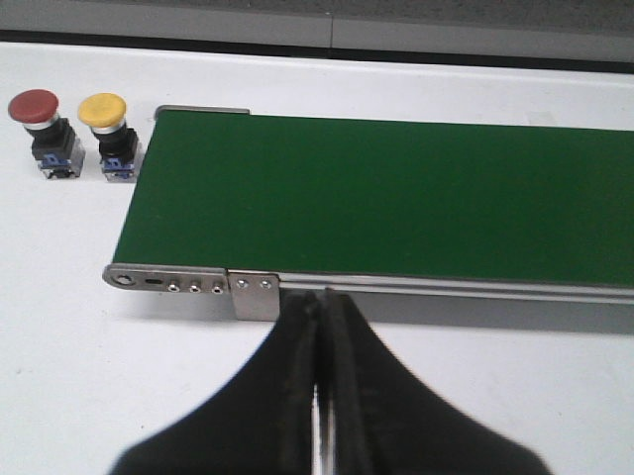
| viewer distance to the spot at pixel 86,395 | 13 inches |
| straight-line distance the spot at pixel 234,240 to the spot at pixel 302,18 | 12 inches |
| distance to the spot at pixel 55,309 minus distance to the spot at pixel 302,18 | -6 inches |
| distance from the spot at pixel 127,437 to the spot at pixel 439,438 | 12 inches |
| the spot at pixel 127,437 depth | 13 inches |
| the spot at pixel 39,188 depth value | 17 inches |
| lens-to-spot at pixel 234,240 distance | 13 inches |
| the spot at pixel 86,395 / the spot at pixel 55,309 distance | 3 inches |
